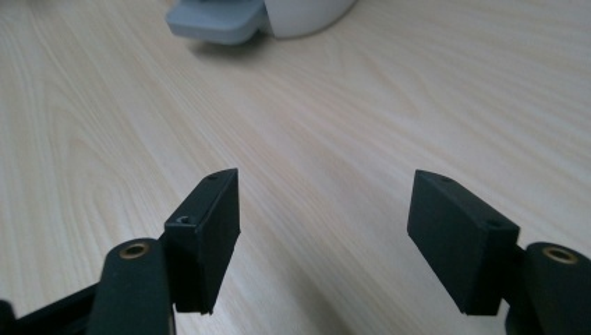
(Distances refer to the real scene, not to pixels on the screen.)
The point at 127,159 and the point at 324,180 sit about 12.1 centimetres from each other.
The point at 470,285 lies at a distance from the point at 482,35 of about 19.0 centimetres.
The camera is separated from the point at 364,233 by 13.9 centimetres.
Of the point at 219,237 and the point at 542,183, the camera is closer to the point at 219,237.
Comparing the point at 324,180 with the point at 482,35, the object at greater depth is the point at 482,35.
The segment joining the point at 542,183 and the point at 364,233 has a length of 8.6 centimetres.
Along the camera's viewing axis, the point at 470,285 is 7.0 centimetres out.
